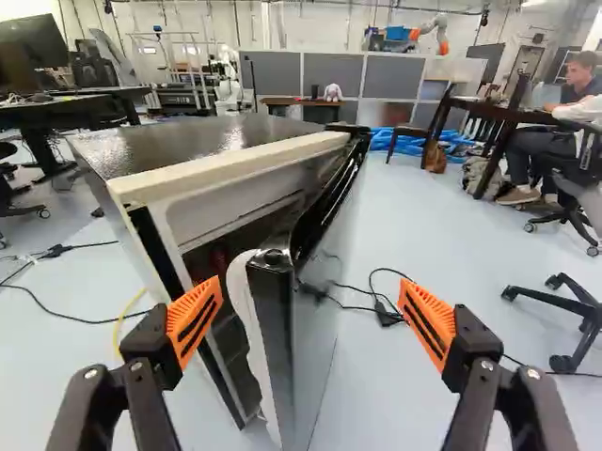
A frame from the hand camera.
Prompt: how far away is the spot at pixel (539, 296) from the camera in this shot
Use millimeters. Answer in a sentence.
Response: Measured from the camera, the spot at pixel (539, 296) is 1058 mm away.

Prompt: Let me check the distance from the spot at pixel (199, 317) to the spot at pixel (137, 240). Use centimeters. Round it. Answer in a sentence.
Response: The real-world distance between the spot at pixel (199, 317) and the spot at pixel (137, 240) is approximately 19 cm.

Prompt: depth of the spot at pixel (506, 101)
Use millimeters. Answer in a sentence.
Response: The spot at pixel (506, 101) appears at a camera distance of 1923 mm.

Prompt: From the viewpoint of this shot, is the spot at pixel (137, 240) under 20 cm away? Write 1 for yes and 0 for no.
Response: 0

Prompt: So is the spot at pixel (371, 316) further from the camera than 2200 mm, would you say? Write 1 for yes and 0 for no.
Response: 0

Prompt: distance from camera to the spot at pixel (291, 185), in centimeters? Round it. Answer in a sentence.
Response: From the viewpoint of this photo, the spot at pixel (291, 185) is 55 cm away.

